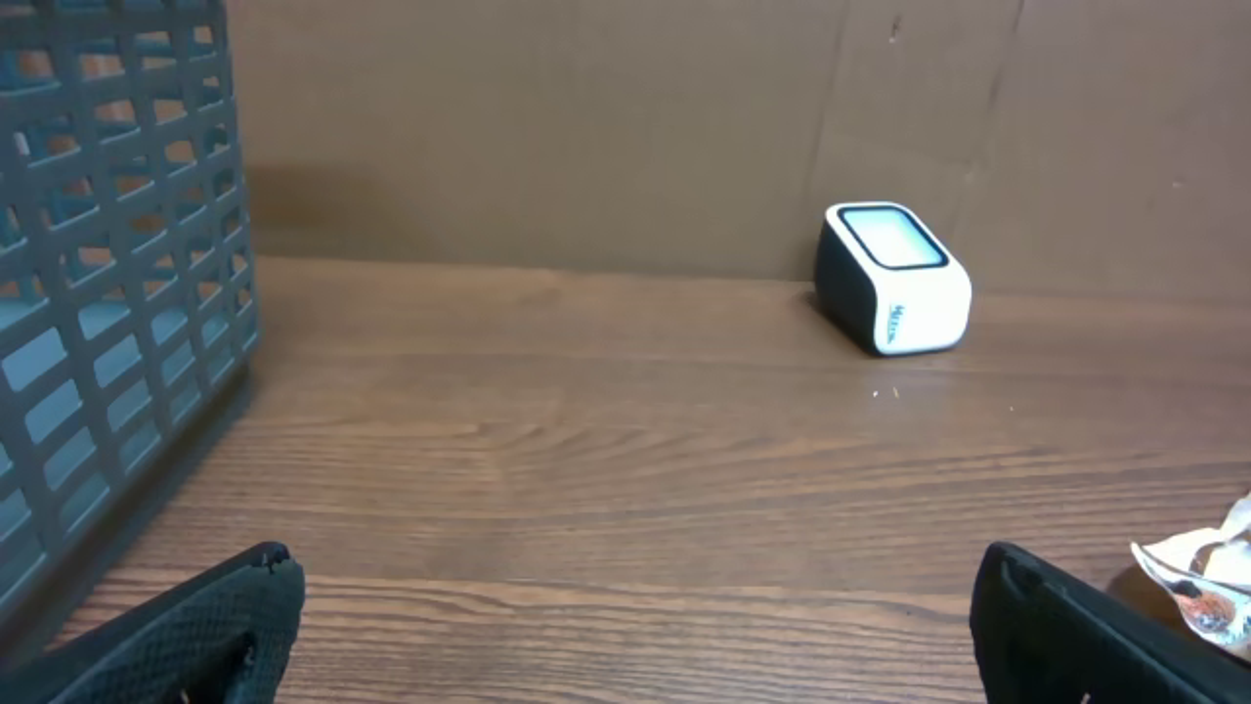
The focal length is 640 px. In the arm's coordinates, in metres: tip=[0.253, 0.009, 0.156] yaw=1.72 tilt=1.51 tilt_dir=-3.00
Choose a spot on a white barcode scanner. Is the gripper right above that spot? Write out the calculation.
White barcode scanner: at (892, 280)
Going straight down, the gripper lands: below the picture
Gap right in the picture ≈ 0.207 m
Gap up in the picture ≈ 0.380 m
Picture right, in the arm's axes = (cos(yaw), sin(yaw)) = (cos(1.72), sin(1.72)) = (-0.149, 0.989)
Picture up, in the arm's axes = (-sin(yaw), cos(yaw)) = (-0.989, -0.149)
Move = gap right · picture right + gap up · picture up = 0.207 · (-0.149, 0.989) + 0.380 · (-0.989, -0.149) = (-0.407, 0.148) m
Target = tip + move = (0.253, 0.009) + (-0.407, 0.148) = (-0.154, 0.157) m
Distance to move = √((-0.407)² + 0.148²) = 0.433 m
Lined up (within 0.02 m)? 0.433 ≥ 0.02, so no
